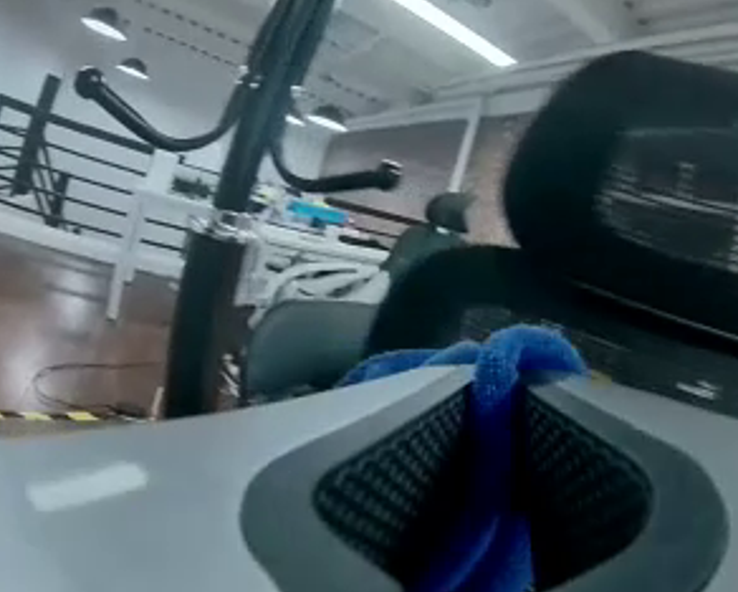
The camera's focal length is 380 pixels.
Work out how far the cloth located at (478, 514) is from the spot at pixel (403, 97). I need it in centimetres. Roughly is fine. Looks like 493 cm.
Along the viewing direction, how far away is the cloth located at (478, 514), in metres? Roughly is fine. About 0.11 m from the camera.
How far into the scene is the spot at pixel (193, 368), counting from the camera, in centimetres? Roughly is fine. Depth: 33 cm.
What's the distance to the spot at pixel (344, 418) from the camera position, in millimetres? About 88 mm.
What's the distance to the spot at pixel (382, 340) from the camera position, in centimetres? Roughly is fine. Approximately 26 cm.
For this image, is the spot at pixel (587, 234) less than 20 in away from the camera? Yes
